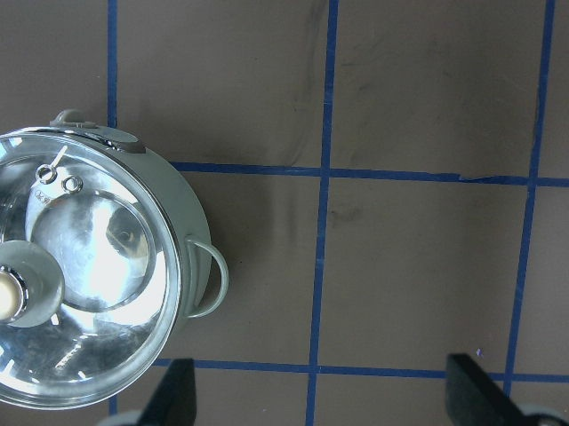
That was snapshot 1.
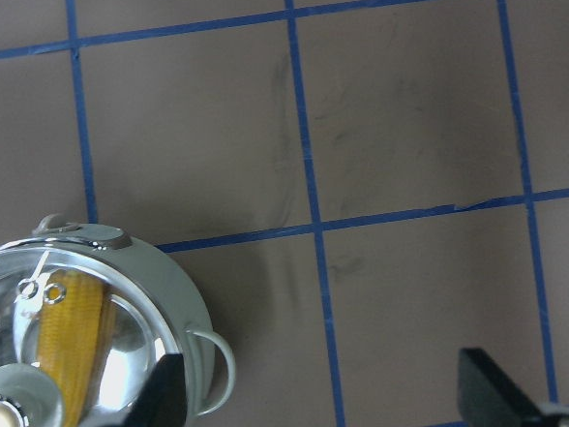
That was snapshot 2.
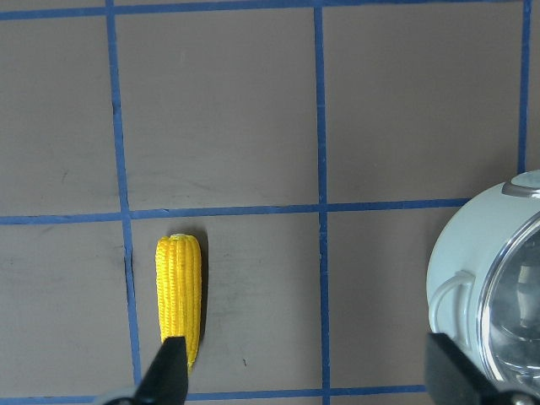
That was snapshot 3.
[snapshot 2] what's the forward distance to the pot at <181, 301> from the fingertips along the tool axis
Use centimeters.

23.2 cm

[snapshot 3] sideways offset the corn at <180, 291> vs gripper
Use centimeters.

11.5 cm to the left

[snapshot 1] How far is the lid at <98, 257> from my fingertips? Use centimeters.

33.5 cm

